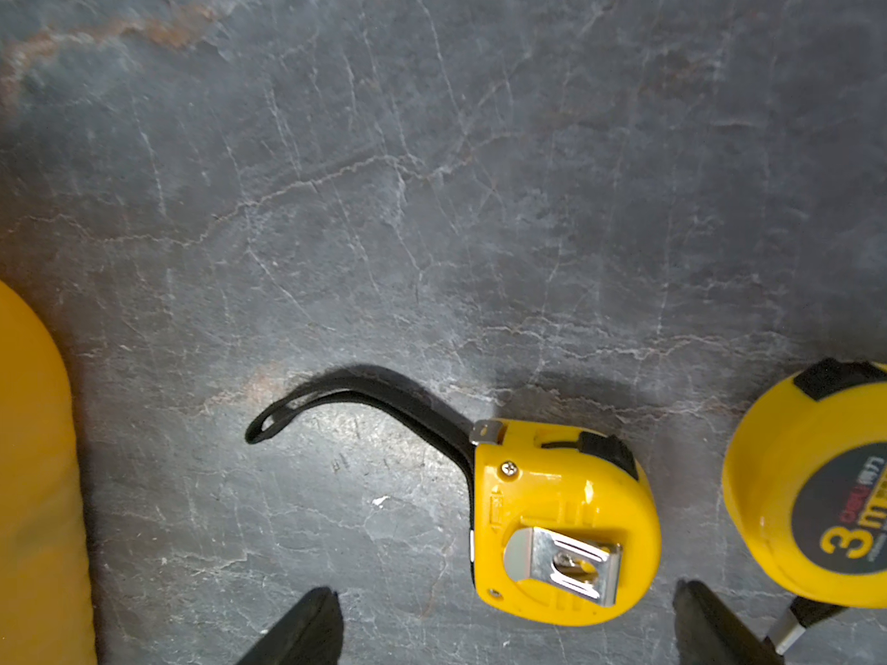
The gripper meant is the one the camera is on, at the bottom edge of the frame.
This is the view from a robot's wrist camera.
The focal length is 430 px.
(1) What's the along-axis gap between the gripper tips and the tape measure at (875, 460)?
Solution: 0.020 m
(2) sideways offset the tape measure at (875, 460) vs gripper
Solution: Right: 0.085 m
